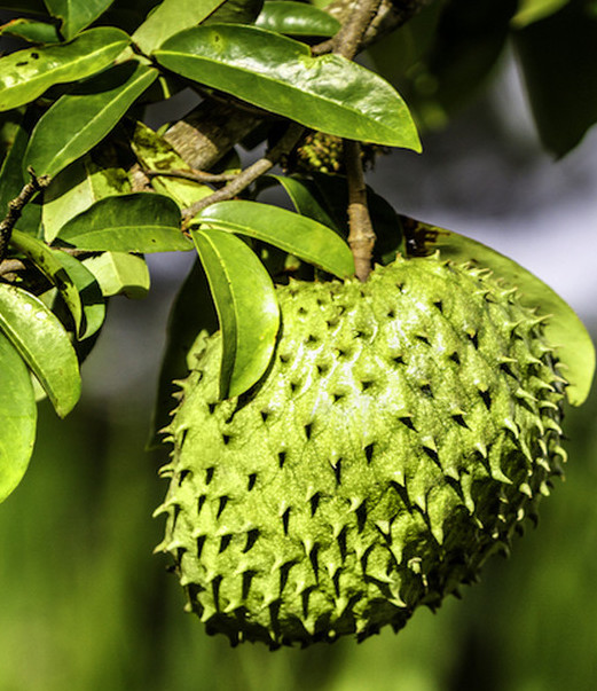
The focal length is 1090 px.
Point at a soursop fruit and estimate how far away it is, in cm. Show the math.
Position in the image: (361, 455)
Edge pixels: (189, 599), (533, 314)
Apparent span = √((533 - 189)² + (599 - 314)²) = 447 px
Physical span ≈ 17.7 cm
Depth = focal length · physical span / apparent span = 1090 · 17.7 / 447 = 43.2 cm
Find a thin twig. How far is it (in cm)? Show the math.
Position in the image: (358, 211)
Edge pixels: (351, 140), (364, 280)
Apparent span = √((364 - 351)² + (280 - 140)²) = 141 px
Physical span ≈ 6.0 cm
Depth = focal length · physical span / apparent span = 1090 · 6.0 / 141 = 46.4 cm
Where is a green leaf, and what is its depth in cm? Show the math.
Position in the image: (292, 81)
Edge pixels: (171, 38), (414, 125)
Apparent span = √((414 - 171)² + (125 - 38)²) = 258 px
Physical span ≈ 10.1 cm
Depth = focal length · physical span / apparent span = 1090 · 10.1 / 258 = 42.7 cm
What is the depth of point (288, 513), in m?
0.42
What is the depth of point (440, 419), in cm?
42.3
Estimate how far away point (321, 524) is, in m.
0.42
